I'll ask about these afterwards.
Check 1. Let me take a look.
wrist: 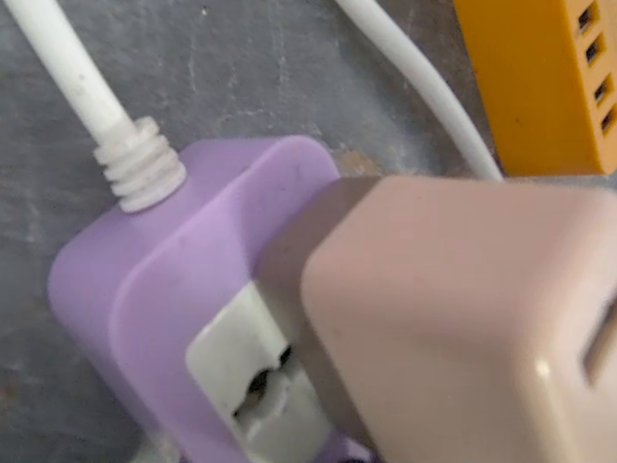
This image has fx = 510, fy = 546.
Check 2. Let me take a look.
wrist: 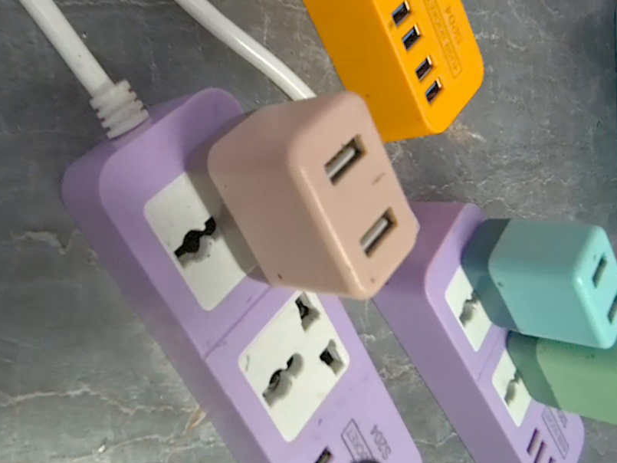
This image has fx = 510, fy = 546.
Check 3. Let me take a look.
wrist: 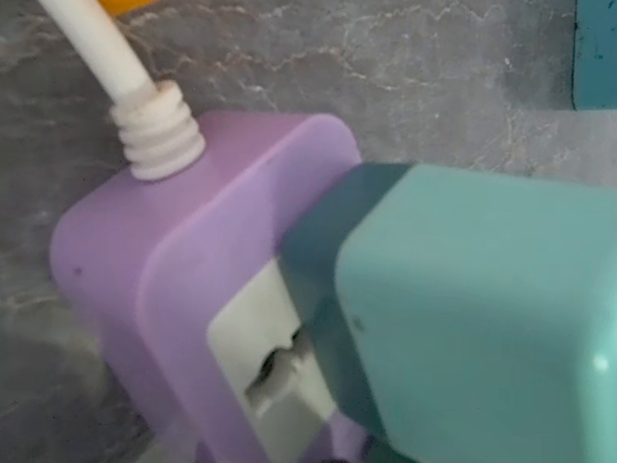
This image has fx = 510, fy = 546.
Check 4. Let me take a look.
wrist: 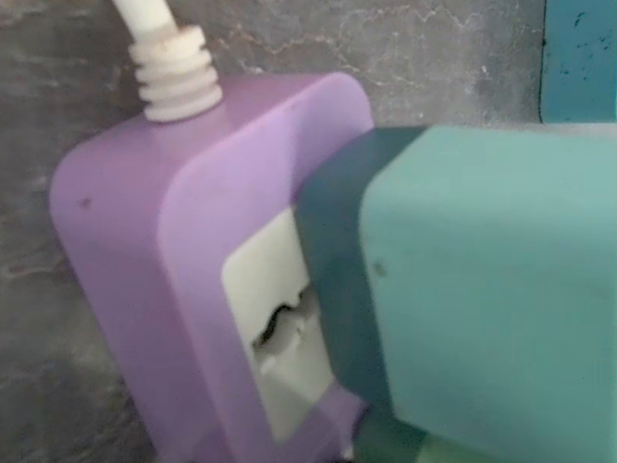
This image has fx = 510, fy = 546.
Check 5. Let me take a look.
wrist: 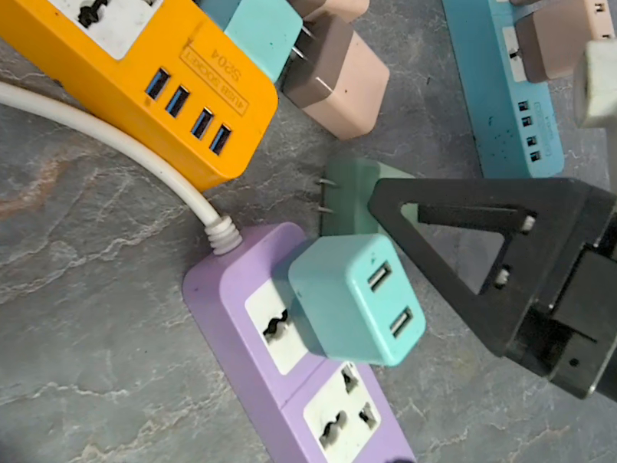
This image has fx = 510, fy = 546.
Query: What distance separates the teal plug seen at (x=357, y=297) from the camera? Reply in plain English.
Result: 178 mm, roughly.
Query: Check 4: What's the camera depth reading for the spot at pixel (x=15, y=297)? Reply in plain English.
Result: The camera is 79 mm from the spot at pixel (x=15, y=297).
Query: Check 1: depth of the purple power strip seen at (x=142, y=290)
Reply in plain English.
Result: 71 mm.
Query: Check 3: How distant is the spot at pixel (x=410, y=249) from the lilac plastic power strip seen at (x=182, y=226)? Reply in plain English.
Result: approx 30 mm
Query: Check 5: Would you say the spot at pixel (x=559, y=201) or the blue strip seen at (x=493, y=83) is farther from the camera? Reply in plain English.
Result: The blue strip seen at (x=493, y=83) is more distant.
